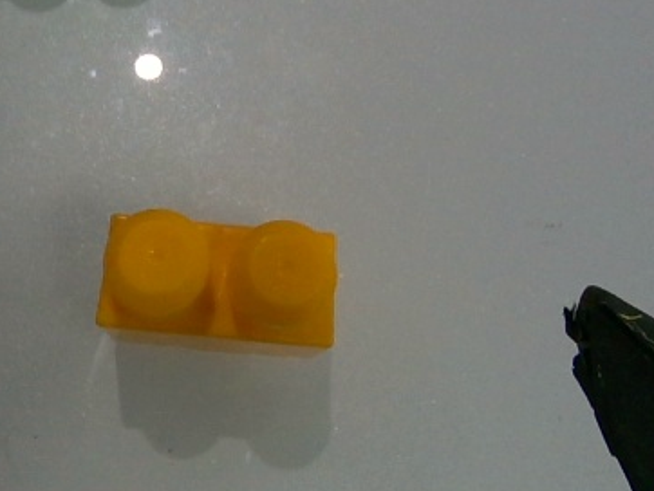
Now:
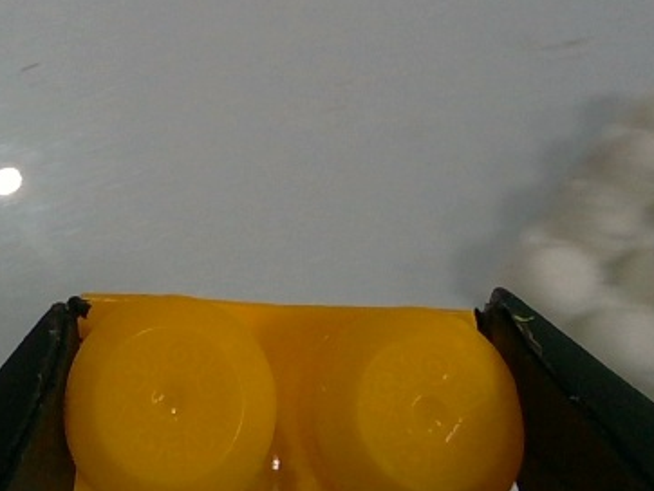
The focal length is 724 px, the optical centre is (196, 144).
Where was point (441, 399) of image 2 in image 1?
moved
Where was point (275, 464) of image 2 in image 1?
moved
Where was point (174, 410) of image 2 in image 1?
moved
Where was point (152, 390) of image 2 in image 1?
moved
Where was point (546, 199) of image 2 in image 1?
out of view
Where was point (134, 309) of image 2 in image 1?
moved
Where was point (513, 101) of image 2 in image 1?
out of view
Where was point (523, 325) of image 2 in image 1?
on the gripper
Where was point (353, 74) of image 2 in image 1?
out of view
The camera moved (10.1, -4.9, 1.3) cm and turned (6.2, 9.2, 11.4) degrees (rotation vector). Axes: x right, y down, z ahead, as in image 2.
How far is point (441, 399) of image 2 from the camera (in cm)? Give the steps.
In image 1: it moved, so can't triangulate
Depth by eye ≈ 8.3 cm
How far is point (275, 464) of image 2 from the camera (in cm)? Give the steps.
In image 1: it moved, so can't triangulate
Depth by eye ≈ 8.9 cm
